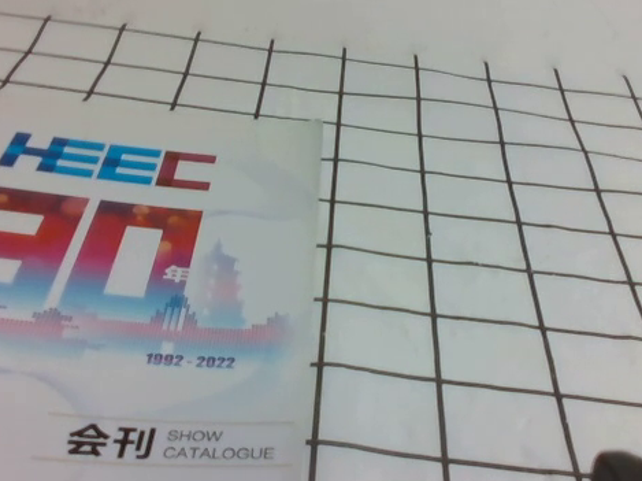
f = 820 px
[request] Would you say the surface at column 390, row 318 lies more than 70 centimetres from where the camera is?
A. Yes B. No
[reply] B. No
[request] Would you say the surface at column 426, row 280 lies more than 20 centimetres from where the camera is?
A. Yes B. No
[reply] A. Yes
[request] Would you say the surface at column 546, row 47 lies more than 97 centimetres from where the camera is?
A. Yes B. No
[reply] B. No
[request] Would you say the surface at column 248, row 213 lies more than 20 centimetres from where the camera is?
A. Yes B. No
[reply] A. Yes
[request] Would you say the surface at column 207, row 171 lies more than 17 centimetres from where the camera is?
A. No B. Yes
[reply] B. Yes
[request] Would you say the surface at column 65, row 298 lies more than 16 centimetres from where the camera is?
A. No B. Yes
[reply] B. Yes
